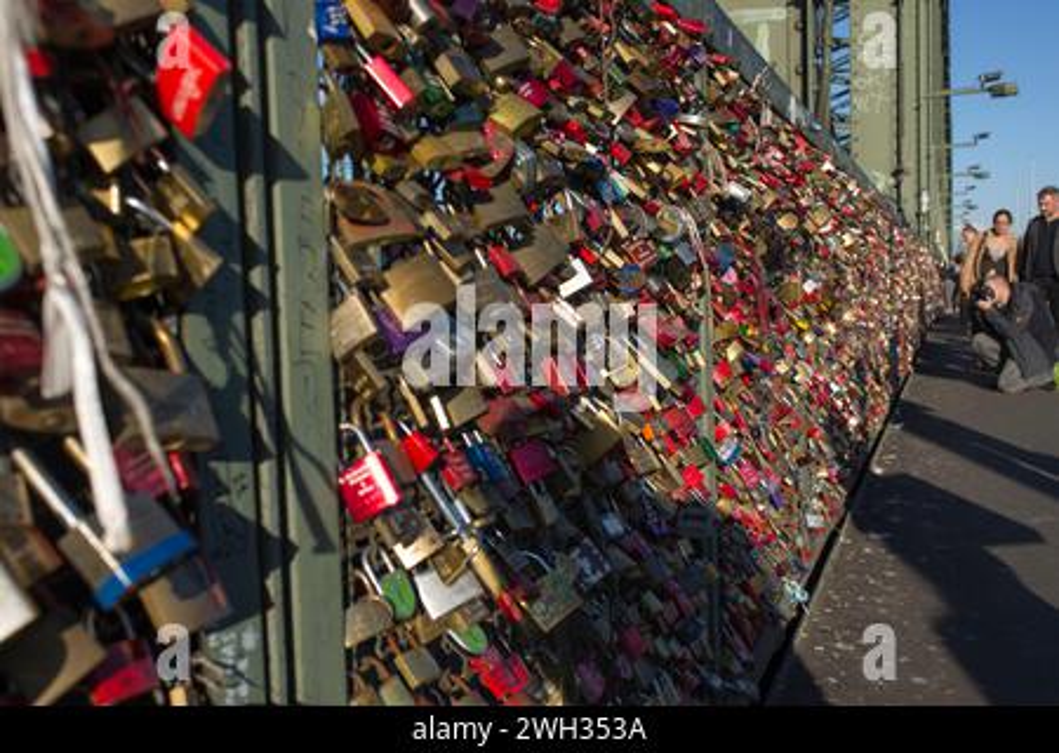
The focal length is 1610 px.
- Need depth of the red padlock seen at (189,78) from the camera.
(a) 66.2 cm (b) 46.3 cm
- (a)
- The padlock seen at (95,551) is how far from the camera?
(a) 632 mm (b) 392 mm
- (a)
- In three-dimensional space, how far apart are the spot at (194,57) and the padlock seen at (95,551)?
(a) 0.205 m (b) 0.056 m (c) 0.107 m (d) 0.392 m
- (a)
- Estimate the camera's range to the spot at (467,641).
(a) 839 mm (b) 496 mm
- (a)
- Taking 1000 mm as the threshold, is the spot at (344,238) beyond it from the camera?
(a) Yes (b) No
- (b)
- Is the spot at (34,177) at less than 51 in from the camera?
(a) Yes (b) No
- (a)
